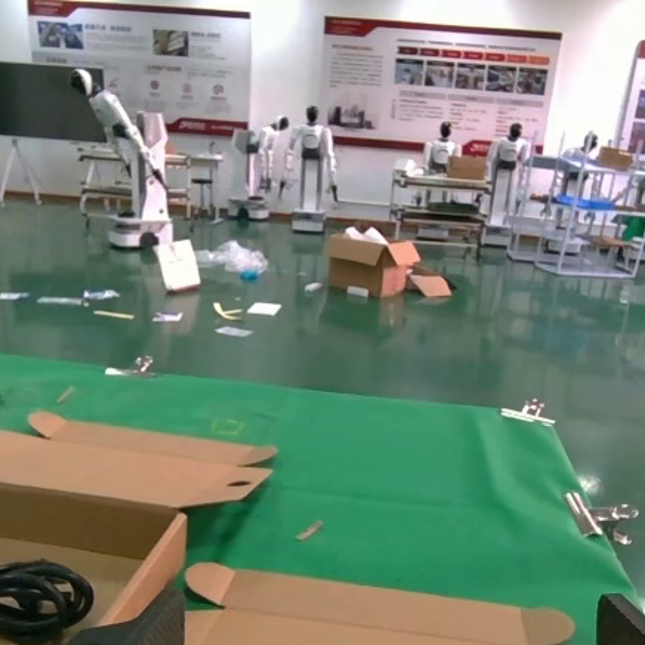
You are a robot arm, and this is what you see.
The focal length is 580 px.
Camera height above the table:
0.338 m.
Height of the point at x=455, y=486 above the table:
0.000 m.
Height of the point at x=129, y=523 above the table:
0.031 m.
